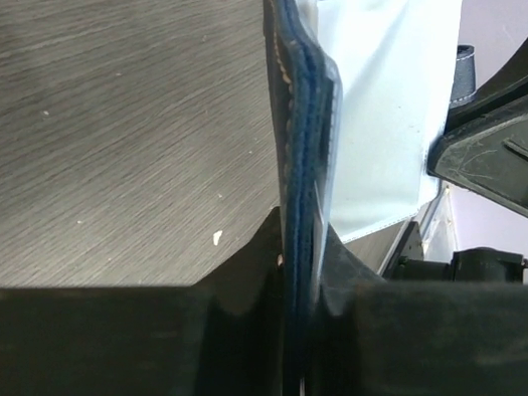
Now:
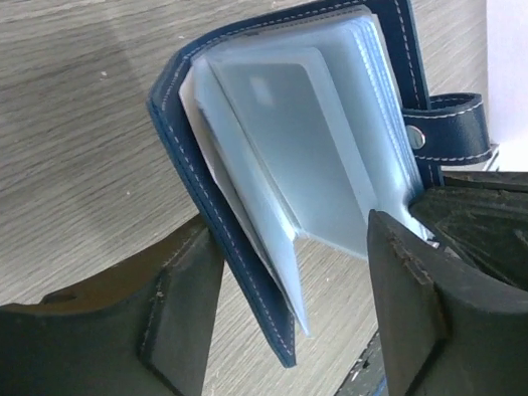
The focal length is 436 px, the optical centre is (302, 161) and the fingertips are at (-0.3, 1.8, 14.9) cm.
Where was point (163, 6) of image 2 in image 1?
[98, 47]
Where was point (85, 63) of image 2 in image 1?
[28, 105]
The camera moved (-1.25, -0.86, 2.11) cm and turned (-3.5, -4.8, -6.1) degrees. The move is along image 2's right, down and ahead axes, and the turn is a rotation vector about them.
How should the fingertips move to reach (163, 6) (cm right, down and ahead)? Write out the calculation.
In image 1: (98, 47)
Lens distortion: small
Without the rotation = (98, 47) rotated by (3.5, 4.8, 6.1) degrees = (152, 3)
Disparity in x = 152 - 163 = -11 px
Pixels from centre = 152 - 302 = -150 px
Depth = (focal length * move right - pixels from centre * move ahead) / disparity = (436 * (-1.25) - (-150) * 2.11) / (-11) = (-545 - (-316.5)) / (-11) = -228.5 / (-11) = 20.8 cm
Right of the camera = (x - centre x) * depth / focal length = (163 - 302) * 20.8 / 436 = -6.6 cm
Down from the camera = (y - centre y) * depth / focal length = (6 - 161) * 20.8 / 436 = -7.4 cm
From the fingertips = (right, down, depth) - fingertips = (-6.6, -7.4, 20.8) - (-0.3, 1.8, 14.9) = (-6.3, -9.2, 5.9) cm
Between the fingers? no
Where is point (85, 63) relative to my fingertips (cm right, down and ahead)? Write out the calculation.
In image 1: (28, 105)
Lens distortion: small
Without the rotation = (28, 105) rotated by (3.5, 4.8, 6.1) degrees = (82, 55)
Disparity in y = 55 - 63 = -8 px, too small to triangulate
Depth by eye ≈ 17.4 cm
Right of the camera = (x - centre x) * depth / focal length = (85 - 302) * 17.4 / 436 = -8.7 cm
Down from the camera = (y - centre y) * depth / focal length = (63 - 161) * 17.4 / 436 = -3.9 cm
From the fingertips = (right, down, depth) - fingertips = (-8.7, -3.9, 17.4) - (-0.3, 1.8, 14.9) = (-8.4, -5.7, 2.5) cm
Between the fingers? no
